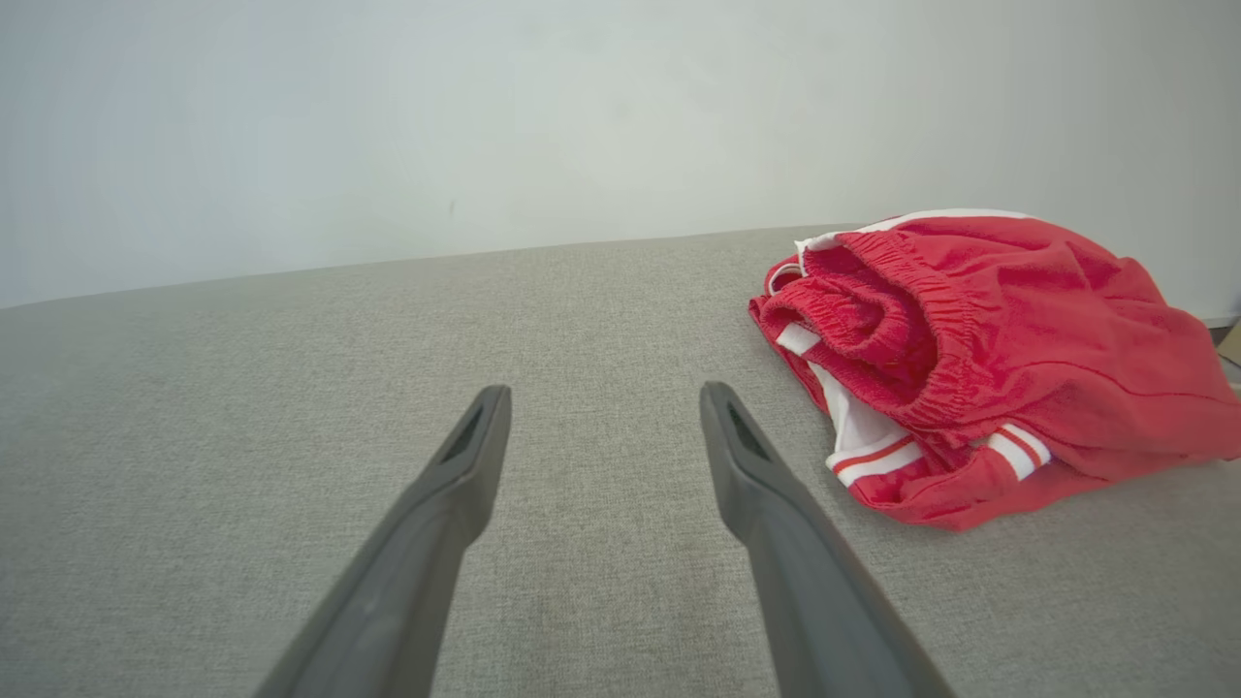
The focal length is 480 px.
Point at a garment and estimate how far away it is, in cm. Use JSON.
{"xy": [1005, 369], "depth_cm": 17.5}
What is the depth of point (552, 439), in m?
0.233
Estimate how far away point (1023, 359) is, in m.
0.177
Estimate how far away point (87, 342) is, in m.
0.336
